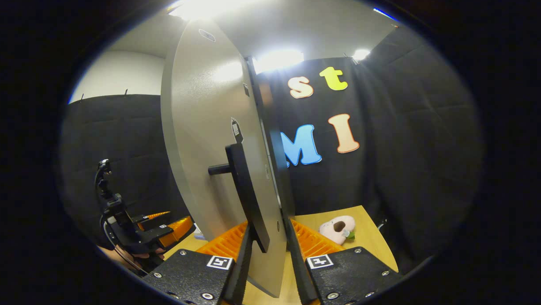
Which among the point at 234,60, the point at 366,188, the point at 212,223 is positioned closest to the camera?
the point at 212,223

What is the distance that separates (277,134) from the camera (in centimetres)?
59.2

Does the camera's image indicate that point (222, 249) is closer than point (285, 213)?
Yes

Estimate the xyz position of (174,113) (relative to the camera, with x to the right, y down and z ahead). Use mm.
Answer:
(-72, -33, 83)

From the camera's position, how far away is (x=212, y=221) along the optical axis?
102mm

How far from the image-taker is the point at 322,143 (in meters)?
0.901

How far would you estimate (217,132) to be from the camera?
0.150 meters

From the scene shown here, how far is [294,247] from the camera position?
0.079m

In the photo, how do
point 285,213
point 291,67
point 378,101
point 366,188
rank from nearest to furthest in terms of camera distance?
point 285,213
point 378,101
point 366,188
point 291,67

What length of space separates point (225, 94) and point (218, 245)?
8.51 inches

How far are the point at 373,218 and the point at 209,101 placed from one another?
1.286 meters

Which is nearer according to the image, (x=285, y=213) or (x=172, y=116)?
(x=172, y=116)

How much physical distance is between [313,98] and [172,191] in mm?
1392

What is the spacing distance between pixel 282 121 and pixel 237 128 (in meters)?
0.796

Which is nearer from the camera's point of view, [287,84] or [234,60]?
[234,60]

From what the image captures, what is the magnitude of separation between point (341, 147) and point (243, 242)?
3.074ft

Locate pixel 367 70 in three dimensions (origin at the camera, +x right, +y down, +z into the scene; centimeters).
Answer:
(72.7, -70.4, 68.5)

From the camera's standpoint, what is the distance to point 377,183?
75.6cm

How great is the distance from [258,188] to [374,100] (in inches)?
39.60

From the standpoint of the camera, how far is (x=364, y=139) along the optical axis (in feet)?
2.685

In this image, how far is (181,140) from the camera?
0.090 m

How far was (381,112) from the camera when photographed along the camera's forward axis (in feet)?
2.240

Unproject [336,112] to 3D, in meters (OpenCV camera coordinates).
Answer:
(0.466, -0.326, 0.889)
